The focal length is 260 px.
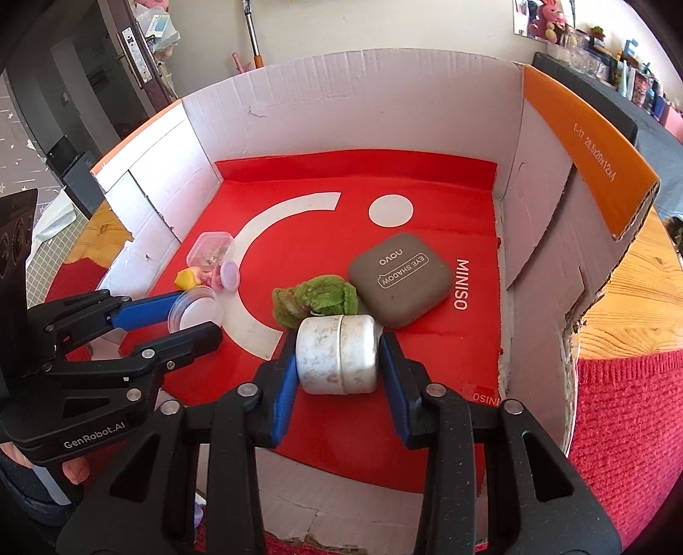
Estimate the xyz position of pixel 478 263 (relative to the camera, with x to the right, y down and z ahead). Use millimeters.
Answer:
(85, -5, 146)

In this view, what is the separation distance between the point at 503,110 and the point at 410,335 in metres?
0.151

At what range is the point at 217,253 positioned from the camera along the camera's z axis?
17.6cm

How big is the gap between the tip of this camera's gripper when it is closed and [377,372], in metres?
0.031

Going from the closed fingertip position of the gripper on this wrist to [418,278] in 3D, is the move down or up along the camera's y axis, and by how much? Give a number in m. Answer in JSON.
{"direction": "up", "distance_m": 0.034}

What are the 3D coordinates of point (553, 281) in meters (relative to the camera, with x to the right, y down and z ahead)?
(0.092, 0.004, 0.086)

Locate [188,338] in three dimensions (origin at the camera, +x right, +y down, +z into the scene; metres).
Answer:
(-0.080, 0.035, 0.120)

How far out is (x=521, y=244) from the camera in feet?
0.409

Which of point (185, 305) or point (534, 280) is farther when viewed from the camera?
point (185, 305)

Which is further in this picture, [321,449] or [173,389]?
[173,389]

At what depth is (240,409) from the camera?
67 millimetres

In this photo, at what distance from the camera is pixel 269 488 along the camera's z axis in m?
0.092

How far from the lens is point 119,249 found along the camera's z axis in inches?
6.23

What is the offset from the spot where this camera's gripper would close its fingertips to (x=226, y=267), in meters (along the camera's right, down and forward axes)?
(-0.075, -0.040, 0.032)

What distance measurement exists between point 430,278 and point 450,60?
0.438 ft

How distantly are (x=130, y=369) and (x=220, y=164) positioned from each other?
0.213 meters

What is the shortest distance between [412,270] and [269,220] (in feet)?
0.409

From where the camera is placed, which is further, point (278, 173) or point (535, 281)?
point (278, 173)

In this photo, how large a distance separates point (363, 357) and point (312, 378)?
0.023m

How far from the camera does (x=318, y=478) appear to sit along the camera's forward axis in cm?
9.3

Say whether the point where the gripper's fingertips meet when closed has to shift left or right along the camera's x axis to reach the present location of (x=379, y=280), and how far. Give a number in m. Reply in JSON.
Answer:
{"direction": "right", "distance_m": 0.019}

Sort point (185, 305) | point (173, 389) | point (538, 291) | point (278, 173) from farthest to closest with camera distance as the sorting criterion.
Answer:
point (278, 173), point (185, 305), point (173, 389), point (538, 291)

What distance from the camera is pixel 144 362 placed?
9.1cm

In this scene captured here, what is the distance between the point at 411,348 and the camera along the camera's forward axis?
12.6 cm

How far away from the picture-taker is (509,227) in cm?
14.8

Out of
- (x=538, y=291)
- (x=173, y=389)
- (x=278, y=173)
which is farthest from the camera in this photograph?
(x=278, y=173)

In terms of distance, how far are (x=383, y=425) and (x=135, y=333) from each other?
191 mm
